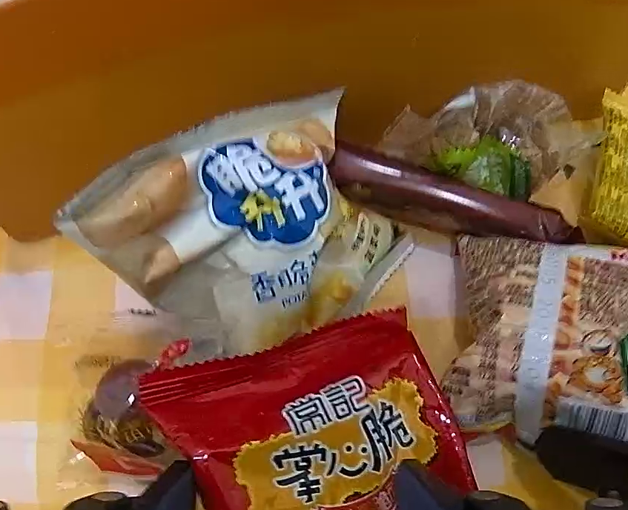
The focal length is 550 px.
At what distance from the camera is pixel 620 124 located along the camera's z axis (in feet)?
0.726

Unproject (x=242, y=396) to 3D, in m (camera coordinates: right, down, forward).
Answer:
(-0.019, 0.038, 0.144)

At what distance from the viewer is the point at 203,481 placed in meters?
0.135

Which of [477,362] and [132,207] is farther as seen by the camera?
[477,362]

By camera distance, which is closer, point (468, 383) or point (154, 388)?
point (154, 388)

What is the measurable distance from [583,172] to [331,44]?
0.430 feet

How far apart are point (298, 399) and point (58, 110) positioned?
4.56 inches

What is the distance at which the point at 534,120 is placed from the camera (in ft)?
0.639

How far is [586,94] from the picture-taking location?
0.228 meters

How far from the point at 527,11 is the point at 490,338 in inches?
4.59

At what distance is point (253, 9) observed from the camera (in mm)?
150

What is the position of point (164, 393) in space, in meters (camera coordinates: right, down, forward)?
(-0.041, 0.037, 0.143)

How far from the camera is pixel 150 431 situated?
0.155 m

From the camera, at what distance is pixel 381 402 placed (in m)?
0.147

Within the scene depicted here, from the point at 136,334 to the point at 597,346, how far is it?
0.510ft

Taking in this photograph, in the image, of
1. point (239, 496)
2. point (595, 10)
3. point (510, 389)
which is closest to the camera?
point (239, 496)

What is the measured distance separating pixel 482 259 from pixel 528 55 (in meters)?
0.085

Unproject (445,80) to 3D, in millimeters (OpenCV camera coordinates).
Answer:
(49, -68, 201)

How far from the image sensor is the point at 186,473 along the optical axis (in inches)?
5.05

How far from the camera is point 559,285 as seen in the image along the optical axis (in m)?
0.170

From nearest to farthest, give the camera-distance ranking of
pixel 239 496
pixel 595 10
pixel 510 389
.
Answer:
pixel 239 496, pixel 510 389, pixel 595 10

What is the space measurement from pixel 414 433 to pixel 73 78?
14.3cm

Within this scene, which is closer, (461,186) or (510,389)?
(510,389)
